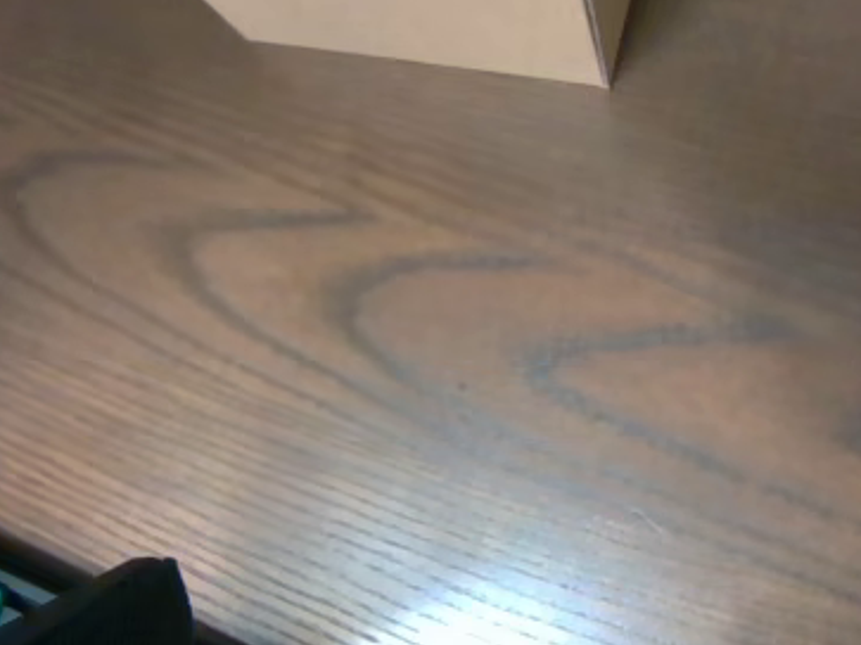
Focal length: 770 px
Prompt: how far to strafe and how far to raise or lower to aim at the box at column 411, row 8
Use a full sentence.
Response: Aiming the tool tip at the box at column 411, row 8 without moving forward requires 0.055 metres left and 0.060 metres up.

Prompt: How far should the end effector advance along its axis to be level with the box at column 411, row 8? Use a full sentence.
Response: Along the tool axis, the box at column 411, row 8 sits beyond the tool tip by 0.271 metres.

